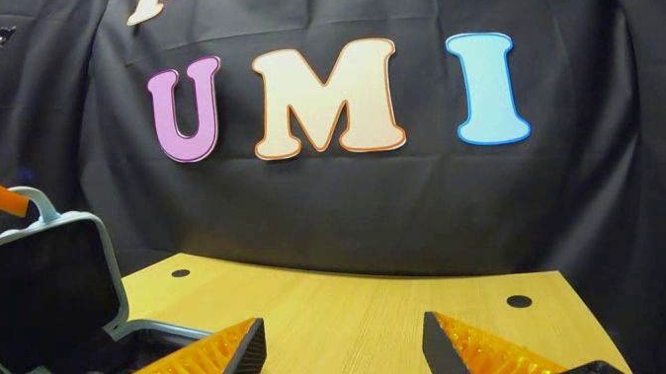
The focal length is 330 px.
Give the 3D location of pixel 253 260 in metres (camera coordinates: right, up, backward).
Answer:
(-0.211, -0.219, -0.799)

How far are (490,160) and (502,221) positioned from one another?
0.16 metres

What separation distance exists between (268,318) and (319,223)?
282 mm

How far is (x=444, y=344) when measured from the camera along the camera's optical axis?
11.9 centimetres

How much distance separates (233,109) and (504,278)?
809mm

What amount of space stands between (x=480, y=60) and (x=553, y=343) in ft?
2.20

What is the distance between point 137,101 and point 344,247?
0.80 meters

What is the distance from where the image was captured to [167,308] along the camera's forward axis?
0.55 metres

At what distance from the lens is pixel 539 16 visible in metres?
0.56

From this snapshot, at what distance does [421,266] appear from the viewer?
0.70 metres

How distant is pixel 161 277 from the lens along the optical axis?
69.3 centimetres

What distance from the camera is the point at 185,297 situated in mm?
608

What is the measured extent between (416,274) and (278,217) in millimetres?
369

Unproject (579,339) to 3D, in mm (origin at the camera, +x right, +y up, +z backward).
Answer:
(417, -299, -353)

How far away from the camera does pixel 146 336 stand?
0.38 m

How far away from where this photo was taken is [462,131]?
0.64m

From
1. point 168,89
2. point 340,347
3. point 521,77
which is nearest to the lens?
point 340,347

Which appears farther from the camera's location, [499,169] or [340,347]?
[499,169]

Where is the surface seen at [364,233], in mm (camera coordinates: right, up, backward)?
(72, -122, -720)

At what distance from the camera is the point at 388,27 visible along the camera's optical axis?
65.5 centimetres

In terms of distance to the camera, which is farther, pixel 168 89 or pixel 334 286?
pixel 168 89

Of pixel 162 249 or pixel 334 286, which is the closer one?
pixel 334 286

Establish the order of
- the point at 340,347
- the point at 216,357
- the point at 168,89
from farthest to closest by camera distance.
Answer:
the point at 168,89
the point at 340,347
the point at 216,357
